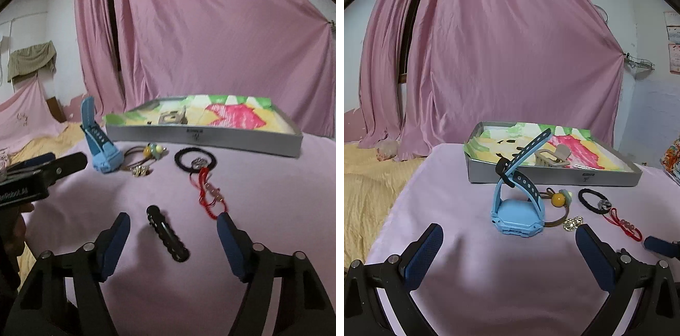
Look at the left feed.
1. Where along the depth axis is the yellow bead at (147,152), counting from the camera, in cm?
It's about 22.1 cm away.
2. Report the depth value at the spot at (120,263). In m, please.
Approximately 0.106 m.
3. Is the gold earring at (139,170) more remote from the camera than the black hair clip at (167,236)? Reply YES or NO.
YES
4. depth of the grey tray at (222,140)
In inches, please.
The depth is 8.4 in.
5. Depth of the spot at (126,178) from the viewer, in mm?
Depth: 195 mm.
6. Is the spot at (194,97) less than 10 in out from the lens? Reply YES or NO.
NO
